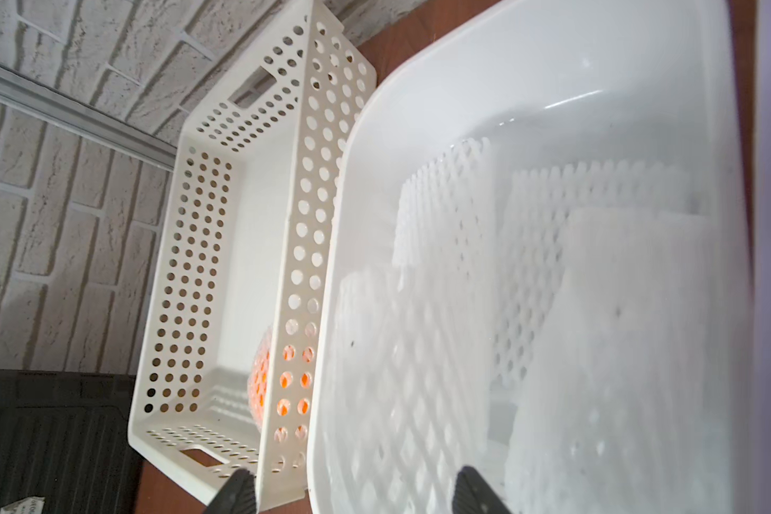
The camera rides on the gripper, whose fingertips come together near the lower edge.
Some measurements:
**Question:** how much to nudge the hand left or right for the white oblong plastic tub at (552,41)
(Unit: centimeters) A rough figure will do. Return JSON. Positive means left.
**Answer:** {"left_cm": -9}

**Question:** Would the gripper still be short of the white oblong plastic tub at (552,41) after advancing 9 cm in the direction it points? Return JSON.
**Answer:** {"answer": true}

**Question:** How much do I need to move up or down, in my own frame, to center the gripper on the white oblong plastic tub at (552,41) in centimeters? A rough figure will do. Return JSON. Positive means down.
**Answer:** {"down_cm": -11}

